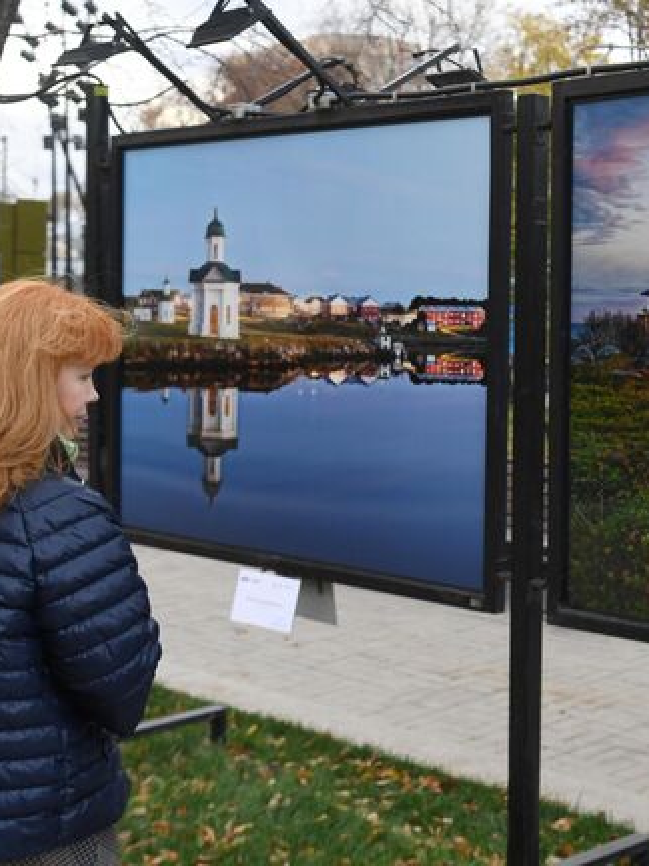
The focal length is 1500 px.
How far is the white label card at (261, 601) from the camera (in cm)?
528.5
